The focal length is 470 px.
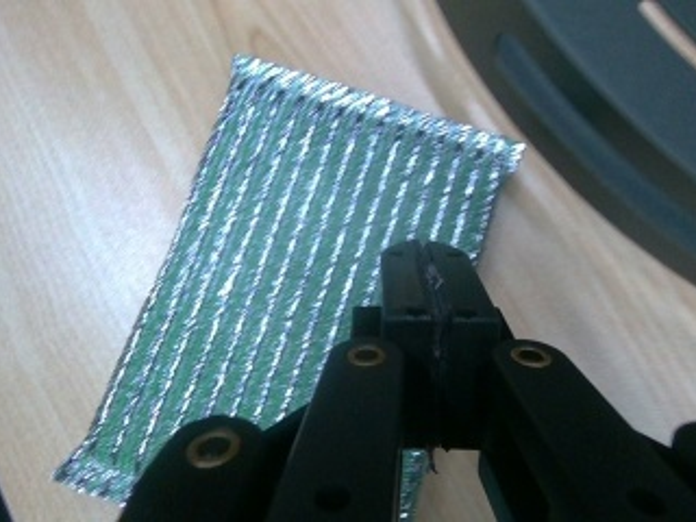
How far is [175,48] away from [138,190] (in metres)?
0.05

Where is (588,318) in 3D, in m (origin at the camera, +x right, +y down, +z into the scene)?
(0.075, 0.018, 0.144)

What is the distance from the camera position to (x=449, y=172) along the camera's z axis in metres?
0.15

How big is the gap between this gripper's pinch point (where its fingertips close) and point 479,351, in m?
0.04

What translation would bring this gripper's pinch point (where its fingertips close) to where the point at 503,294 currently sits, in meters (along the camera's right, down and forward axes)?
(0.034, 0.004, 0.033)

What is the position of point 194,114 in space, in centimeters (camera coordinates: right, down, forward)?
(-5.0, -4.8, 15.7)

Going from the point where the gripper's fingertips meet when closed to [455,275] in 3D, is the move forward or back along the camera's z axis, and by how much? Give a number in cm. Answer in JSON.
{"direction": "back", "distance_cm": 1.9}

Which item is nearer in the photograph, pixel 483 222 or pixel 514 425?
pixel 514 425

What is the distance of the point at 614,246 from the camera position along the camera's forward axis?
0.15m

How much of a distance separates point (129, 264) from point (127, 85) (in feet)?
0.20

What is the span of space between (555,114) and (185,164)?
4.57 inches

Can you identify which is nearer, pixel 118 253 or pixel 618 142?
pixel 618 142

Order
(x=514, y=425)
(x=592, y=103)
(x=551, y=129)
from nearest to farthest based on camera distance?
(x=514, y=425)
(x=592, y=103)
(x=551, y=129)

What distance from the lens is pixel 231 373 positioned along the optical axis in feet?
0.46

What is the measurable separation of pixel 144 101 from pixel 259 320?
0.270ft

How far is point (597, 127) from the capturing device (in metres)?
0.12

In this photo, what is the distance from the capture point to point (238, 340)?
14.2 centimetres

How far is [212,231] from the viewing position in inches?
5.88

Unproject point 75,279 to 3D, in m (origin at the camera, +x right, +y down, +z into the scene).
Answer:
(-0.082, 0.006, 0.146)

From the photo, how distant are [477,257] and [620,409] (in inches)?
2.49

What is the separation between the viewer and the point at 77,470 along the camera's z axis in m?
0.14

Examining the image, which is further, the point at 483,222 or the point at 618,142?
the point at 483,222

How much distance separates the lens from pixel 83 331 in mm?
143

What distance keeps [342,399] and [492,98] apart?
13.0 centimetres

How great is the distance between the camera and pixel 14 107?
0.16 metres

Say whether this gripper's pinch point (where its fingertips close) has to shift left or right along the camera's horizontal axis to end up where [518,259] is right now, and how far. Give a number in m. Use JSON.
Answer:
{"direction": "right", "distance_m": 0.039}

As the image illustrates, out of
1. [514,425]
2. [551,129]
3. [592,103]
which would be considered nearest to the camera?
[514,425]
